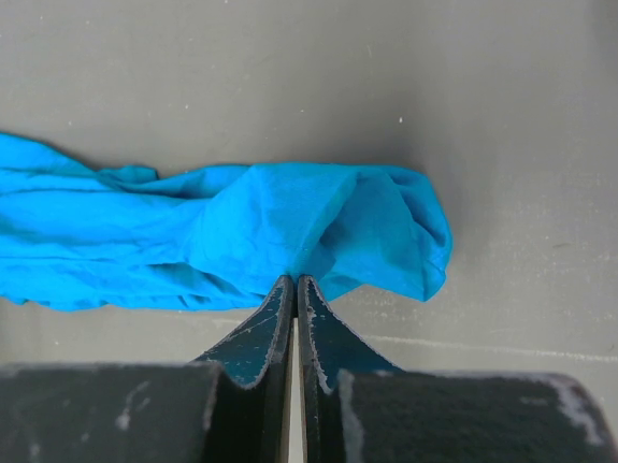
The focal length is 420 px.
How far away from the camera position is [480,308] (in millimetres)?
263

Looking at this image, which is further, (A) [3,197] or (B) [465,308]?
(A) [3,197]

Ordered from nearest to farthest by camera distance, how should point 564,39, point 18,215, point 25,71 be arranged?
point 564,39 → point 18,215 → point 25,71

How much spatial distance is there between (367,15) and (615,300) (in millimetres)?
223

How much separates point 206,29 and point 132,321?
0.833 ft

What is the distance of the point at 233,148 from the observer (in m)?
0.311

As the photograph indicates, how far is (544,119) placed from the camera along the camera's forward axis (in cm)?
23.5

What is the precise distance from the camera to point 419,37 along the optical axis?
0.252 m

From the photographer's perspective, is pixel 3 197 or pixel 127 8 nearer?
pixel 127 8

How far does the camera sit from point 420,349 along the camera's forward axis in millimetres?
281

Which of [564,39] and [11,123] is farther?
[11,123]

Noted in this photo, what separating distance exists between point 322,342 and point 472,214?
0.197m

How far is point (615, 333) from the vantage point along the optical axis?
0.237 meters

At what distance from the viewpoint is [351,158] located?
27.9cm

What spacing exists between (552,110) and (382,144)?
3.84 inches

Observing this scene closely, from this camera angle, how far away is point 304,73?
11.12 inches

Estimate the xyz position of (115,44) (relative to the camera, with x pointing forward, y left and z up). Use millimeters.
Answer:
(337, 158, 152)

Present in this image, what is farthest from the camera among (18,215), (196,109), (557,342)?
(18,215)

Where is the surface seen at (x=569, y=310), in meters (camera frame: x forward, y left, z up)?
(0.245, -0.152, -0.047)

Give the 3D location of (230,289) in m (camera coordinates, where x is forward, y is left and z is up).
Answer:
(0.285, 0.053, -0.039)

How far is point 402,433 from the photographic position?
3.1cm

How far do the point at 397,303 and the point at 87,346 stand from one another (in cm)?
30.5

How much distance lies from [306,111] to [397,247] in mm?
133
